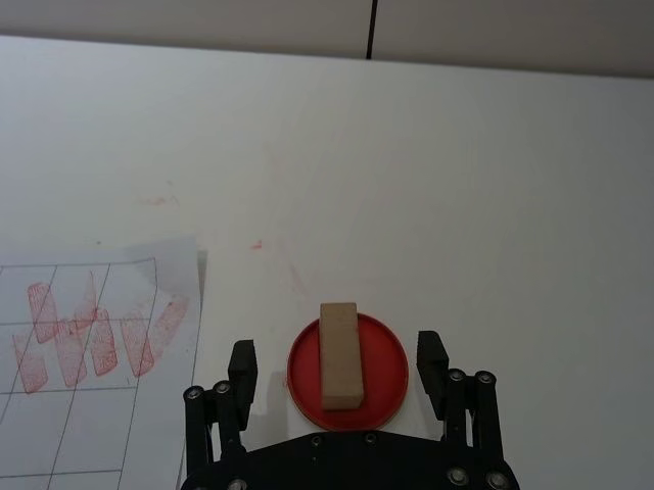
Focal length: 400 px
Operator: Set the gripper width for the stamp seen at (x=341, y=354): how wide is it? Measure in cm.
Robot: 2.1 cm
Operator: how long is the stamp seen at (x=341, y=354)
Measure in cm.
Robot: 5.5 cm
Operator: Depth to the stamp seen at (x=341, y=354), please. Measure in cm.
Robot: 20.6 cm
